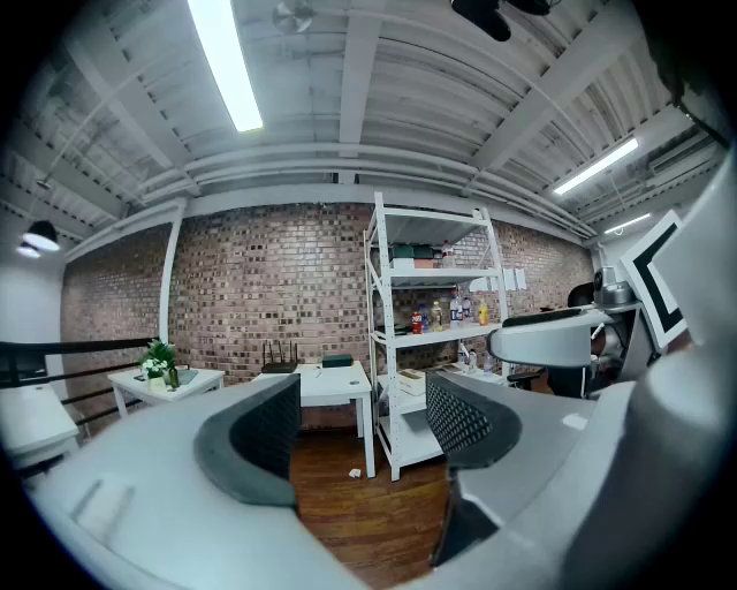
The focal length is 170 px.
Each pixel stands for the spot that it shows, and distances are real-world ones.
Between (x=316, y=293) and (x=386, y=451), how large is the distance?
4.710 ft

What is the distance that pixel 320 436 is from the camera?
133.8 centimetres

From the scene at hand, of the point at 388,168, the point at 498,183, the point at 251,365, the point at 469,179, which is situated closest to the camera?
the point at 251,365

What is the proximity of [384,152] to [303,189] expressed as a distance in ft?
3.009

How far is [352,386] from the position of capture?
0.962m

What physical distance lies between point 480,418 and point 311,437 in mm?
1915

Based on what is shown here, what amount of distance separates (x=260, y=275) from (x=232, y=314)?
1.486ft

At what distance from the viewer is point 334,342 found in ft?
4.962

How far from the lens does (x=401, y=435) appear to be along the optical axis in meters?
1.087

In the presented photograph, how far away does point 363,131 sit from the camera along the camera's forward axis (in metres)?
1.411

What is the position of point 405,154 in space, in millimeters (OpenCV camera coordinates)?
(334, -1266, 1339)

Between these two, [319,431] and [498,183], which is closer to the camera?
[319,431]

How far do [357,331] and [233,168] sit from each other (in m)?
1.942

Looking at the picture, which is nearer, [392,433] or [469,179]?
[392,433]

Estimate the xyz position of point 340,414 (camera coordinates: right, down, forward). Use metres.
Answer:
(-0.275, 1.146, 1.426)

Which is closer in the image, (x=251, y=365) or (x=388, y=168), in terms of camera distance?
(x=251, y=365)

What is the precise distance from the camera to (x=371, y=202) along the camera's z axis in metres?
1.775

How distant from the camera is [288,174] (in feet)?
5.661

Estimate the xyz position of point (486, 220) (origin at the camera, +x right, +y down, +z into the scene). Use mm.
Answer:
(996, -612, 1258)

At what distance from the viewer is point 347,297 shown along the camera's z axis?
1.592 meters

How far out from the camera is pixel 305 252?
1577 millimetres

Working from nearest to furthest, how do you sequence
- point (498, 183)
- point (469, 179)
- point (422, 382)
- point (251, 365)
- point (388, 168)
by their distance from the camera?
point (422, 382) < point (251, 365) < point (388, 168) < point (469, 179) < point (498, 183)

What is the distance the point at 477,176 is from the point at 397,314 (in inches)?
70.13
